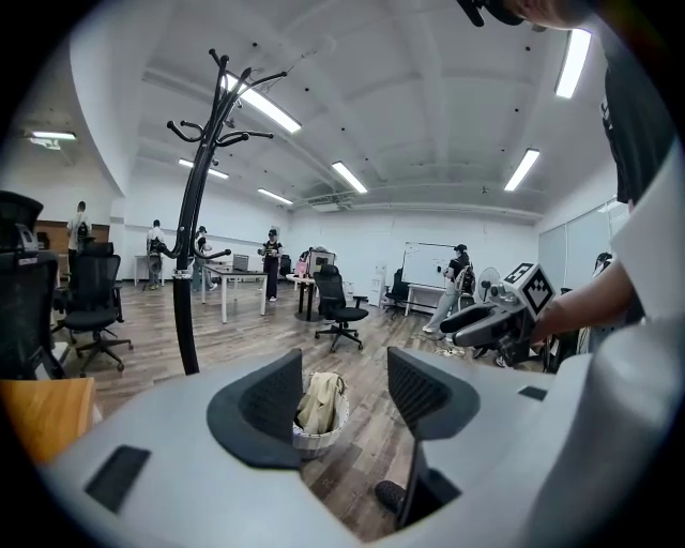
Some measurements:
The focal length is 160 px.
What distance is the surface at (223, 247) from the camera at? 14.3 ft.
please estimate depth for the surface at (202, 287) 8.2 ft.
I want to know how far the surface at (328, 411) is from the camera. 2.3 ft.
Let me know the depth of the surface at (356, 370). 4.9 ft.
